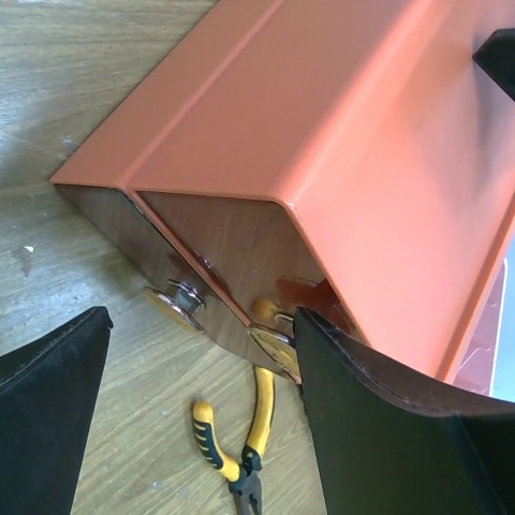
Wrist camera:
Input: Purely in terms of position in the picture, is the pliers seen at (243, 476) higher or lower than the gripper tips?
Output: lower
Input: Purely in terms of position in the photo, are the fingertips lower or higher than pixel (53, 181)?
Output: lower
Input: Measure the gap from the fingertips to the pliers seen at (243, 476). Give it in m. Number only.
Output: 0.236
